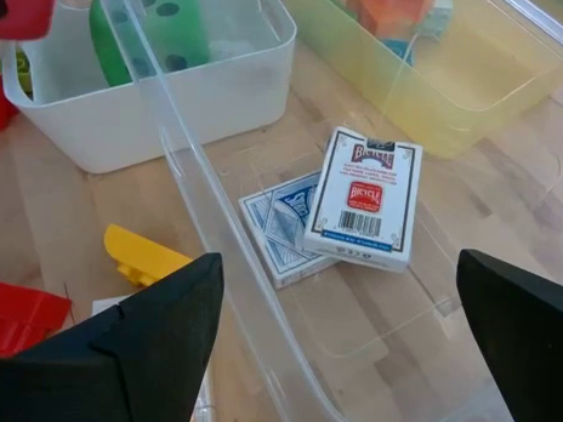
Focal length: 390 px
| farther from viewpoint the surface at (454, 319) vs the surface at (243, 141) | the surface at (243, 141) |
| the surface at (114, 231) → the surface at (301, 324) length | 13.3cm |
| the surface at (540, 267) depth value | 26.7cm |
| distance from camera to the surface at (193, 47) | 29.8cm |
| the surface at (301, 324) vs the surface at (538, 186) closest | the surface at (301, 324) |
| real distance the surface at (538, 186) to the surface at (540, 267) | 7.4cm |
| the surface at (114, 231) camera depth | 25.9cm |
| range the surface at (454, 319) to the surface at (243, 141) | 21.2cm |
